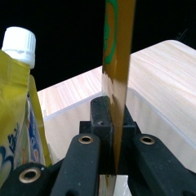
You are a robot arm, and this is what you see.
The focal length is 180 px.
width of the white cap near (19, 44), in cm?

Close to 2.0 cm.

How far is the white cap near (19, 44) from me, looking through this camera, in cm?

It's about 10.7 cm away.

